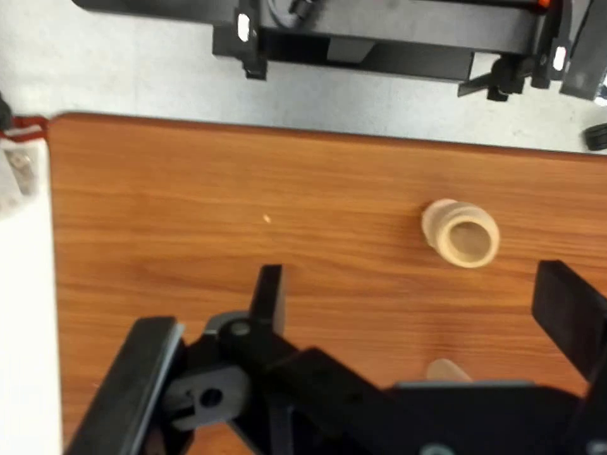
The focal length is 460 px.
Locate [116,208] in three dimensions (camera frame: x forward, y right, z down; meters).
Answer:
(0.420, -0.164, -0.016)

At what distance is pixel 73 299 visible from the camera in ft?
1.436

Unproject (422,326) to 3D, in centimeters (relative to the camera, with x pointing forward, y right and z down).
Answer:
(43.8, 11.4, 9.5)

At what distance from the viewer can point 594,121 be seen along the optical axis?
1164mm

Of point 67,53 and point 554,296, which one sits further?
point 67,53

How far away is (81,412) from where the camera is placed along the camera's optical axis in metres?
0.462

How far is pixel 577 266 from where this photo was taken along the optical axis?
0.437 m

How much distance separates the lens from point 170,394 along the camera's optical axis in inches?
4.10

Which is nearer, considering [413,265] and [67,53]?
[413,265]

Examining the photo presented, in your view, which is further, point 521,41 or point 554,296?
point 521,41

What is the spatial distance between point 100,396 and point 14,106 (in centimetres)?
130.3

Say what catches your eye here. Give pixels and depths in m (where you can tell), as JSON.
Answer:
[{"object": "ring", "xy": [492, 246]}, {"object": "goblet", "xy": [434, 217], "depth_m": 0.391}]

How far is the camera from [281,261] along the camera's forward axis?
426 mm

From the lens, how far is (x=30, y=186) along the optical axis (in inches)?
47.73

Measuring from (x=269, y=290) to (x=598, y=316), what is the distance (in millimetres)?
91

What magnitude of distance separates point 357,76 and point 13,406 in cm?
130.3

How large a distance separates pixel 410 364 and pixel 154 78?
38.26 inches

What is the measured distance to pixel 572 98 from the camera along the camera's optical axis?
3.764 ft
